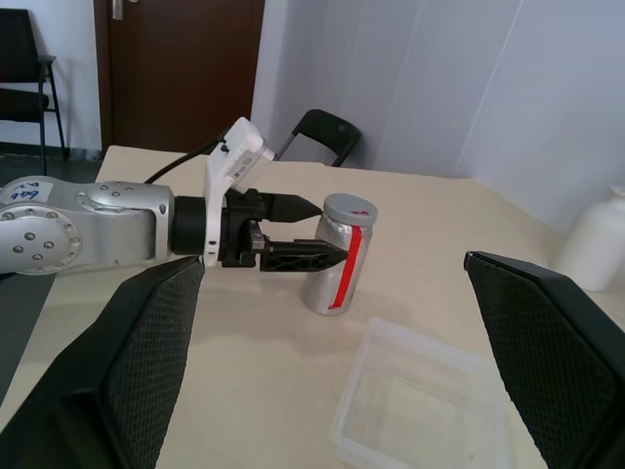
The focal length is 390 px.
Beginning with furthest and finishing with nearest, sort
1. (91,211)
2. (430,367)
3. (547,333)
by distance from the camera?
1. (430,367)
2. (91,211)
3. (547,333)

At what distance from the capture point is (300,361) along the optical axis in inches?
12.33

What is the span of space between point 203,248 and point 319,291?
0.406 ft

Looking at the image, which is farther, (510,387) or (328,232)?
(328,232)

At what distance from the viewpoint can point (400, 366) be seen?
0.325 metres

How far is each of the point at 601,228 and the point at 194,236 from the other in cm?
53.5

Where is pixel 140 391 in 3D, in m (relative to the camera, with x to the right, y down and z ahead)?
(-0.028, 0.026, 0.064)

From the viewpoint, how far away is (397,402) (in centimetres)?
29.6

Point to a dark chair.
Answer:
(326, 132)

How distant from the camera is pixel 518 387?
78mm

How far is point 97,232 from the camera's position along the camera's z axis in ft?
0.808

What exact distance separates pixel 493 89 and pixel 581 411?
969 millimetres

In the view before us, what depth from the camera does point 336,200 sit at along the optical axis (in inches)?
13.52

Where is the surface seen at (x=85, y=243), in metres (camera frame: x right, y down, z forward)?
(-0.143, 0.007, 0.245)

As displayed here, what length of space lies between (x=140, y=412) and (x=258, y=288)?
1.051 ft

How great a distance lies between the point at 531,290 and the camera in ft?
0.245

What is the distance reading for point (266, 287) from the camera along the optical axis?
387mm

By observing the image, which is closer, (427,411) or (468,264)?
(468,264)
